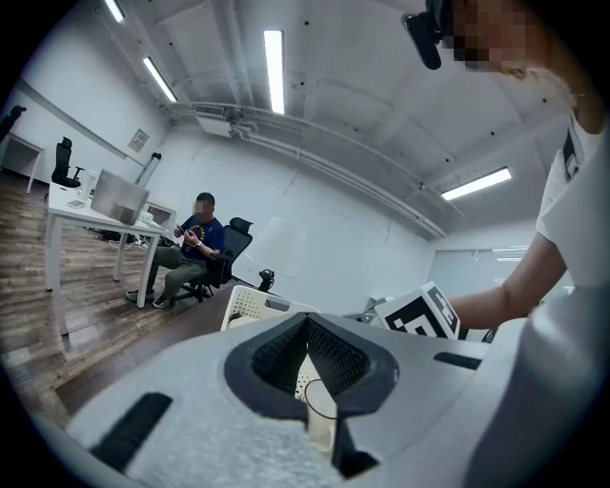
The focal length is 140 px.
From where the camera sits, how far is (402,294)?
113.27 inches

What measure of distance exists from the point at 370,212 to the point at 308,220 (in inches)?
55.98

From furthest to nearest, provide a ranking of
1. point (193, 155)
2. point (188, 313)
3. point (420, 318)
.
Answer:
point (193, 155) → point (188, 313) → point (420, 318)

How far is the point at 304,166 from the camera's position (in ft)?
9.732

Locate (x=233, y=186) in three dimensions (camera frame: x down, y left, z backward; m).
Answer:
(-1.201, 1.531, -2.771)

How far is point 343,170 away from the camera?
2409 mm

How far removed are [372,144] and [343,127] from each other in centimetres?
69.2

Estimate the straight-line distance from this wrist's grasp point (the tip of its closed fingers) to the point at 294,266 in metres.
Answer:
0.347

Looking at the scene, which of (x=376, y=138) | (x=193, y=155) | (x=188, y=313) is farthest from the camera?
(x=193, y=155)

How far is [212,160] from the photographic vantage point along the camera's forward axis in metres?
2.770

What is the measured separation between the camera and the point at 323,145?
109.12 inches

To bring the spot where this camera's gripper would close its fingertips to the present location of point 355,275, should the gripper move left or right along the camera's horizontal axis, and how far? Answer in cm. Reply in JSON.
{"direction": "right", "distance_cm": 104.1}

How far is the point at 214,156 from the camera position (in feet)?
9.137

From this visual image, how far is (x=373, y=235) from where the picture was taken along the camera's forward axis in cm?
295.8

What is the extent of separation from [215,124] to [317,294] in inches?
167.04

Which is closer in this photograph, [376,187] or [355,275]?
[376,187]

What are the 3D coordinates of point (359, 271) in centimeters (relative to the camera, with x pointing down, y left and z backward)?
(60.6, -115.6, -286.8)

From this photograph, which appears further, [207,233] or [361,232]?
[361,232]

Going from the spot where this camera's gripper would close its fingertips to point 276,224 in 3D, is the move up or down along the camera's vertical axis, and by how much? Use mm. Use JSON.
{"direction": "up", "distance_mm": 113}

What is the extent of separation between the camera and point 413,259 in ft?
9.734

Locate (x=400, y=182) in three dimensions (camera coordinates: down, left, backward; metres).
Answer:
(-1.398, -2.239, -2.837)

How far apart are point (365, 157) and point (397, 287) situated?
2.962 metres

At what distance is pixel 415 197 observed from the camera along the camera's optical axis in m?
2.850

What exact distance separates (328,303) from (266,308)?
107.15 inches

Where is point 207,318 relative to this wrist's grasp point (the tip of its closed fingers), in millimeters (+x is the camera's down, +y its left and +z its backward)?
(164, 284, -223)

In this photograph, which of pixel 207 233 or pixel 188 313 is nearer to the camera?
pixel 188 313

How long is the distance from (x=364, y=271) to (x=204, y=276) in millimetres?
2805
